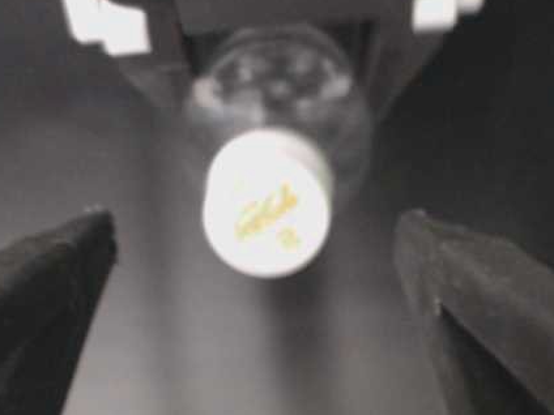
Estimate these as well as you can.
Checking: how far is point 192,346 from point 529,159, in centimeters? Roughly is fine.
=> Roughly 19 centimeters.
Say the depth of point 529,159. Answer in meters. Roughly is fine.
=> Roughly 0.41 meters.
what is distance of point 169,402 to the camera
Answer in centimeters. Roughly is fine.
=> Roughly 45 centimeters.
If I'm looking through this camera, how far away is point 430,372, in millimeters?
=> Roughly 439 millimeters.
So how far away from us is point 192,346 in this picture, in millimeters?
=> Roughly 441 millimeters.
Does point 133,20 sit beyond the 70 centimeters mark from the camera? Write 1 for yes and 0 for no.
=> 0
